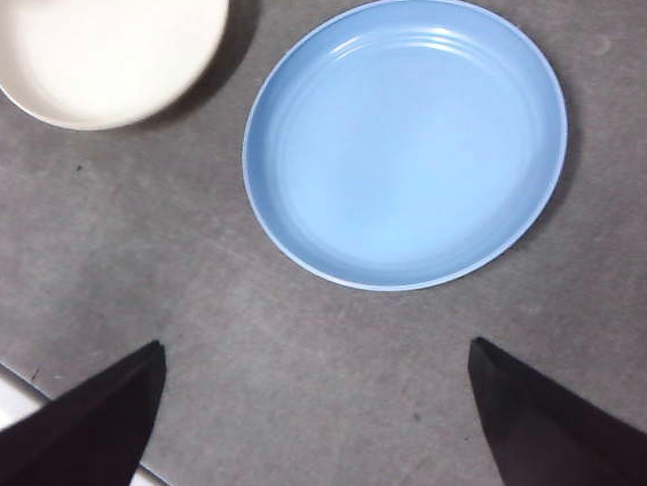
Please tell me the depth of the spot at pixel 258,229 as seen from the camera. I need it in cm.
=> 35.6 cm
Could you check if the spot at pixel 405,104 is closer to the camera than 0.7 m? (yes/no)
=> Yes
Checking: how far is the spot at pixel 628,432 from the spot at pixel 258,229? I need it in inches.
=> 11.5 in
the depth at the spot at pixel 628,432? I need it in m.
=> 0.081 m
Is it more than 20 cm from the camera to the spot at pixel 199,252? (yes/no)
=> Yes
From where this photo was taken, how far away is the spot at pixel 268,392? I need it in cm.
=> 32.4 cm
